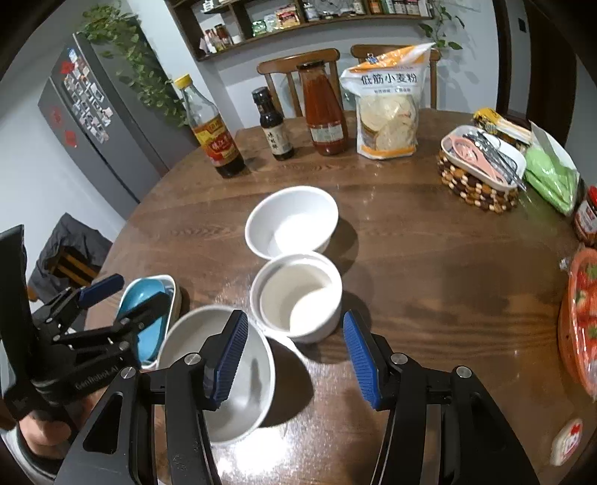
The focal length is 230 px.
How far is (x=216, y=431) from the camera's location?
0.165 m

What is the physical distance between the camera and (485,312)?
0.606 feet

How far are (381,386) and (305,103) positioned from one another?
0.410 meters

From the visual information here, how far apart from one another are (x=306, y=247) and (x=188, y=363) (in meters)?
0.239

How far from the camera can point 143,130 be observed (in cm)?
93.1

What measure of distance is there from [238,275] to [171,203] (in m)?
0.327

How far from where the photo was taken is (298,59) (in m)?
0.820

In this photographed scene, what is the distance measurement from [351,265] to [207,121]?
356mm

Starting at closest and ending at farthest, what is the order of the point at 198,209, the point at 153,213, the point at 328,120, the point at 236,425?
the point at 236,425 < the point at 328,120 < the point at 198,209 < the point at 153,213

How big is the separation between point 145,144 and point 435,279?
140.6 cm

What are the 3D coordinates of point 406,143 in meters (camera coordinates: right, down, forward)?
(0.186, -0.189, 0.326)

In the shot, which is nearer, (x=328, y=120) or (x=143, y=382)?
(x=143, y=382)

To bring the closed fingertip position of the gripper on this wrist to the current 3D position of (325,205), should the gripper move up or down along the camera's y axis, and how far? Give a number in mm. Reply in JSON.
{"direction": "up", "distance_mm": 99}

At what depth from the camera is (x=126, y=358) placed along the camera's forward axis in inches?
3.86

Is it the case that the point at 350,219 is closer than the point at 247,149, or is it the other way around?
the point at 350,219

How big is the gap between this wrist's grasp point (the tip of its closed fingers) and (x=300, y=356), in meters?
0.119

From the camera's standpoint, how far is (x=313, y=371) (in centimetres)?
21.2

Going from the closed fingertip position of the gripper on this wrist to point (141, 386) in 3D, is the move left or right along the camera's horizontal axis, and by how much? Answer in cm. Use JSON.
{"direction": "left", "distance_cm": 5.8}

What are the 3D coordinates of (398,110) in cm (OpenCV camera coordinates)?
(16.0, -22.7, 28.2)

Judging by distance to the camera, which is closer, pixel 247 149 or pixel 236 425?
pixel 236 425

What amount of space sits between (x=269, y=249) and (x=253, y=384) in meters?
0.171

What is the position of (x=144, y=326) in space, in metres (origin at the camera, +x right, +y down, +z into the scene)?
(-0.110, 0.052, 0.134)

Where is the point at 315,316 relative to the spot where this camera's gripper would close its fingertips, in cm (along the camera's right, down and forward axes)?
(2.0, 3.0, 11.3)

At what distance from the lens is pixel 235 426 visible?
0.560 feet

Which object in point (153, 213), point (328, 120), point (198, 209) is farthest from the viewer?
point (153, 213)

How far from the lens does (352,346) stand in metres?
0.099

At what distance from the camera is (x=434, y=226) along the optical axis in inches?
10.41
